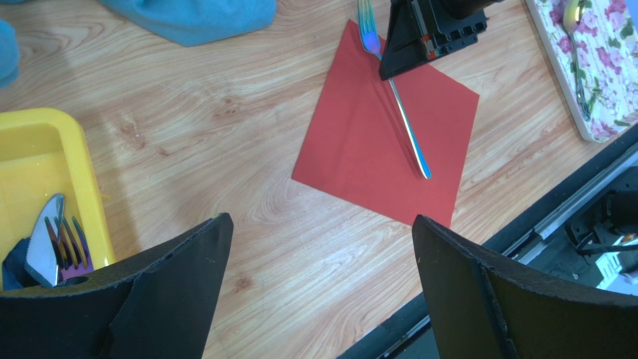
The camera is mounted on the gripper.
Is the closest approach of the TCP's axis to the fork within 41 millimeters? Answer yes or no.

no

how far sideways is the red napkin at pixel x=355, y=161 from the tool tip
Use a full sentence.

The left-right offset of the red napkin with respect to the end effector is 35 millimeters right.

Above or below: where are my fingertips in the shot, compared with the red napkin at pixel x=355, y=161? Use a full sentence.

In the shot, the fingertips are below the red napkin at pixel x=355, y=161.

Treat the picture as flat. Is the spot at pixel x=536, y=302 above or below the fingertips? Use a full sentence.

In the picture, the spot at pixel x=536, y=302 is below the fingertips.

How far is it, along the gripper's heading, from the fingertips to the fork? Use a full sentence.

Only counting the approach direction, the fork is forward of the fingertip plane by 282 millimeters.

